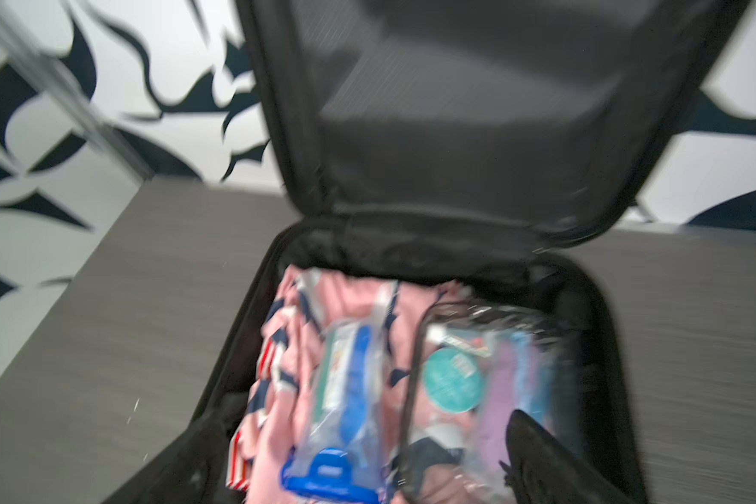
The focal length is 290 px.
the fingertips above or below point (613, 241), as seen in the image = below
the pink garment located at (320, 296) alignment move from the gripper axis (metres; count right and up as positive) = [-0.06, -0.10]
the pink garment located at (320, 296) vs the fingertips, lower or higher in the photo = higher
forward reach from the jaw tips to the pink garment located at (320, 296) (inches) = 9
